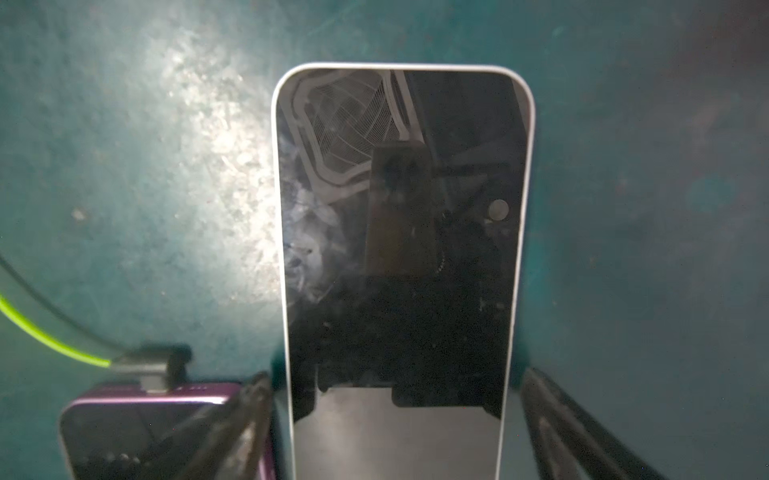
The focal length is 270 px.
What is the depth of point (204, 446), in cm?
6.8
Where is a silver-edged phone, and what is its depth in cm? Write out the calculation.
Location: (399, 249)
Edges: (281, 271), (519, 271)
Size in pixels = 519 - 281 = 238 px
Real size ~ 7.9 cm
Depth = focal length * real size / size in pixels = 270 * 7.9 / 238 = 9.0 cm
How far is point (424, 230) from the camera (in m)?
0.09
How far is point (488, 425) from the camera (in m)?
0.10
